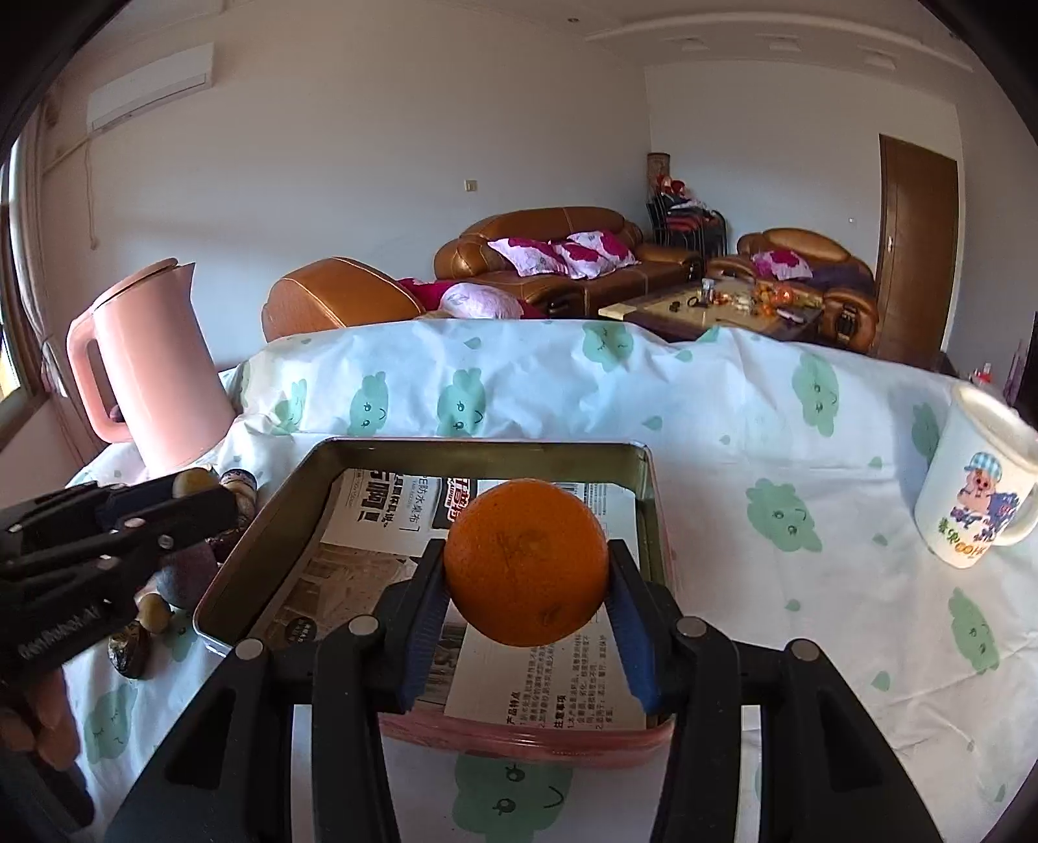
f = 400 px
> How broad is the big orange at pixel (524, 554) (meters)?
0.044 meters
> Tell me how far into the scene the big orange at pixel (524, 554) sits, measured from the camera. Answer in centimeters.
9.8 centimeters
